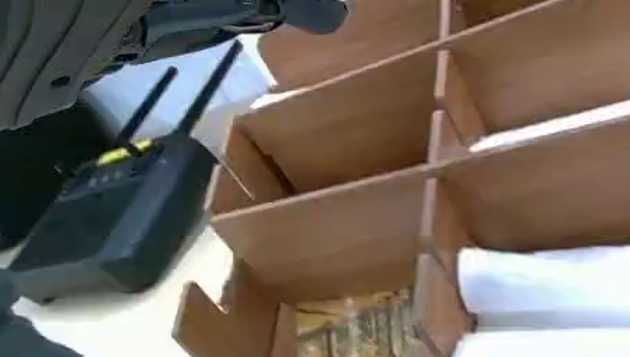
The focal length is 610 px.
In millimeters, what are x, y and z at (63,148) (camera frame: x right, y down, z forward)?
(-288, -34, 758)

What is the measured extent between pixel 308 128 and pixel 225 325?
83 mm

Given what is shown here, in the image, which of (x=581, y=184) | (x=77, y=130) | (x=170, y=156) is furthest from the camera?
(x=77, y=130)

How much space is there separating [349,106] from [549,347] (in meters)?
0.12

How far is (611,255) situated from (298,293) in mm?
127

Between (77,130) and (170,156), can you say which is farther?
(77,130)

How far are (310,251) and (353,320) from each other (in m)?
0.03

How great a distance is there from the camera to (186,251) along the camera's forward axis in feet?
1.50

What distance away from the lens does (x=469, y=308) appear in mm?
177

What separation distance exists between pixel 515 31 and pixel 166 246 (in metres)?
0.32

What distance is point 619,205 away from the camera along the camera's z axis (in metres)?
0.16

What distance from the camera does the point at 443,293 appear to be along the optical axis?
6.79 inches

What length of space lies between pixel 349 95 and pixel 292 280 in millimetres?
76

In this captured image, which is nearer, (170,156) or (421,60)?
(421,60)

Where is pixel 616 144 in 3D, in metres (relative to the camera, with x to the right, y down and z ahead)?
(0.081, -0.009, 0.153)

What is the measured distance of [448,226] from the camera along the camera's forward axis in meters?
0.18

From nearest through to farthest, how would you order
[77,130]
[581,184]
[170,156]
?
[581,184] → [170,156] → [77,130]

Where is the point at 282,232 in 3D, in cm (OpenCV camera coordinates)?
(-1.1, 2.0, 22.5)

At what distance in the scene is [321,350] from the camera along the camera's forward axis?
23.2cm

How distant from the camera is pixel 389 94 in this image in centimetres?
22.3

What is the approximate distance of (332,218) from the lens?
210 mm

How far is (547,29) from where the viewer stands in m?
0.19
